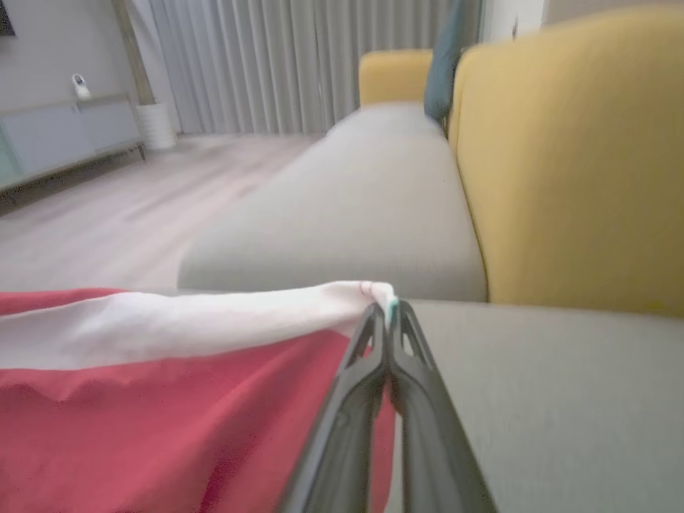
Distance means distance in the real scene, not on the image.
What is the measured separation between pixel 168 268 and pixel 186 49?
324.0 cm

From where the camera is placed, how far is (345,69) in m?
3.496

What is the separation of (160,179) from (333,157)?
1.804 m

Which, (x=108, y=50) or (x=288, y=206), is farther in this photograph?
(x=108, y=50)

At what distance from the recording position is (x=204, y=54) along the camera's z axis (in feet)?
12.151

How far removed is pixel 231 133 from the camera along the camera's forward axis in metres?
4.009

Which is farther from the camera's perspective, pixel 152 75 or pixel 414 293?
pixel 152 75

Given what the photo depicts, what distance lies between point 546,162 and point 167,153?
3.417 meters

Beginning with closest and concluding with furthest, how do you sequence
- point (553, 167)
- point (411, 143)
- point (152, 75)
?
point (553, 167) < point (411, 143) < point (152, 75)

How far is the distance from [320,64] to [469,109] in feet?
9.250

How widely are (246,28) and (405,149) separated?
308.6cm

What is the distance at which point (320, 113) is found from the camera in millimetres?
3725

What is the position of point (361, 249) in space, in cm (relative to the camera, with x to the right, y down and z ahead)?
(3.5, -1.2, 61.1)

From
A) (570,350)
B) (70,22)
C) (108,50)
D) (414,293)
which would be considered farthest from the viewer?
(108,50)

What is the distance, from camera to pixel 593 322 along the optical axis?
364 mm

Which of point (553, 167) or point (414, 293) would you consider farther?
point (414, 293)

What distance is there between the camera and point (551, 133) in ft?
1.338

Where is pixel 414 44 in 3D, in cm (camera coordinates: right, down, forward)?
(66.6, -193.5, 327.8)

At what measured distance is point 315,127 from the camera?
380.7cm

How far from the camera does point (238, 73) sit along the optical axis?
3.710 metres

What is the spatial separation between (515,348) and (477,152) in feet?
2.055

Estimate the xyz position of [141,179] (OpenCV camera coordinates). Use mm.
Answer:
(-1341, -514, 2562)

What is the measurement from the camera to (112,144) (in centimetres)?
278.2
